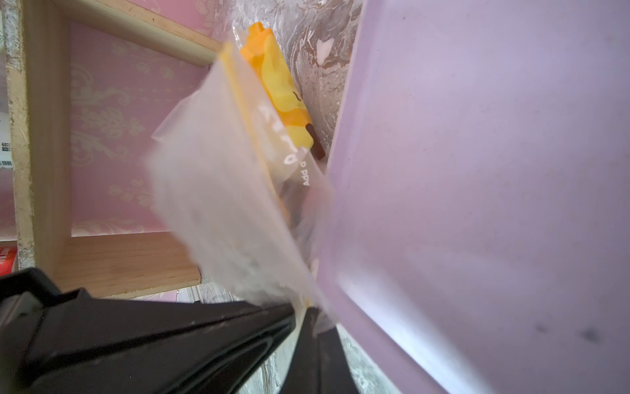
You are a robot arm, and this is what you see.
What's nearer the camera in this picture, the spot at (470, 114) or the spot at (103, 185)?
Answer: The spot at (470, 114).
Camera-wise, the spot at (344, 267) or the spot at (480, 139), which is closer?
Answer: The spot at (480, 139).
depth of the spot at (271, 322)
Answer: About 9.1 cm.
